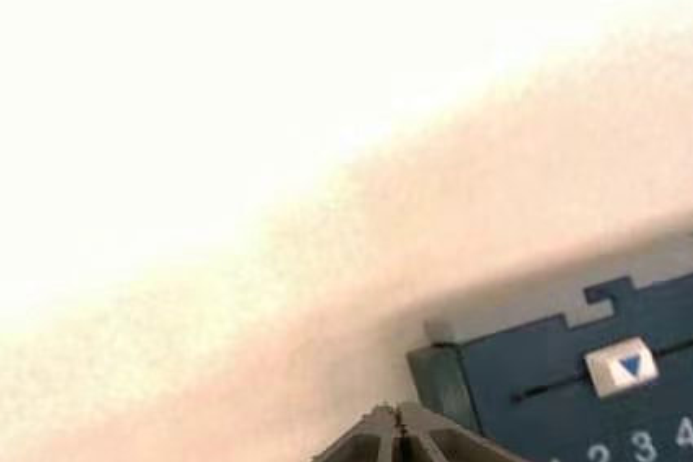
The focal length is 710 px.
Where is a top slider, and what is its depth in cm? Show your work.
Pixel: (622, 369)
Edges: (591, 376), (652, 355)
Size in pixels = sqrt((652 - 591)**2 + (376 - 355)**2) = 65 px
Actual size ~ 2.1 cm
Distance = focal length * actual size / size in pixels = 710 * 2.1 / 65 = 22.9 cm
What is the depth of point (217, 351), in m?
0.315
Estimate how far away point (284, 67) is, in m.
0.322
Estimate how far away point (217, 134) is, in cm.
32.0
